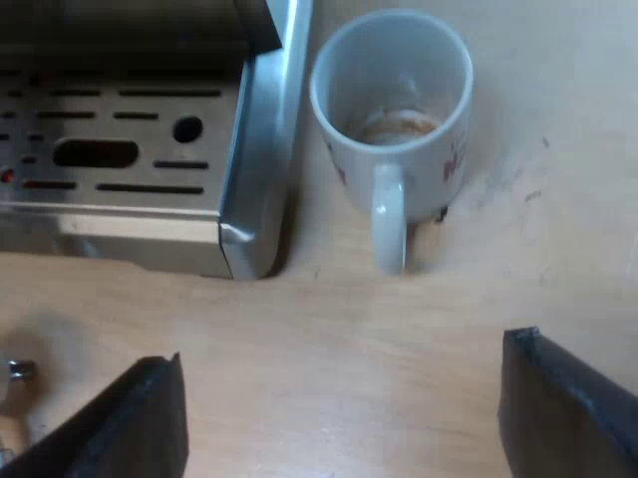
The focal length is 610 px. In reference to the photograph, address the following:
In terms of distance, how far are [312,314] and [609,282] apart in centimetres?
17.4

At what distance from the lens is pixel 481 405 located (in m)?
0.341

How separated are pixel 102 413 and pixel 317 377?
0.925 ft

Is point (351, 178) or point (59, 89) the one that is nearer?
point (351, 178)

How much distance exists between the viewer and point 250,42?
37.1 cm

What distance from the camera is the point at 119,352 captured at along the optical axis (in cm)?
38.6

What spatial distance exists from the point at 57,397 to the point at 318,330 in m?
0.169

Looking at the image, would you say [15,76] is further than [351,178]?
Yes

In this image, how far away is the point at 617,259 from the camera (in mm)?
355

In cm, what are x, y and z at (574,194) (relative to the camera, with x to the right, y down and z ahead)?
(14.9, -3.4, 37.1)

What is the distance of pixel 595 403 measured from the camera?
0.267 ft

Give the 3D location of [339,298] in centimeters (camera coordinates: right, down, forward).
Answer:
(0.7, 3.0, 37.5)

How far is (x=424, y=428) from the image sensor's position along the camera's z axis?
13.47 inches

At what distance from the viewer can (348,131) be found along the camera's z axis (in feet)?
1.254

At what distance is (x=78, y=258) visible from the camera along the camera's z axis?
0.412 m

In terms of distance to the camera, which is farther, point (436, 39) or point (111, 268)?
point (111, 268)

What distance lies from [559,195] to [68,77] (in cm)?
31.5

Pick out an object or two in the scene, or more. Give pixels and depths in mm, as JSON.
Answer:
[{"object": "white mug", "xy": [393, 110], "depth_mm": 389}, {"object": "slotted drip tray", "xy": [110, 149], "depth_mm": 373}]
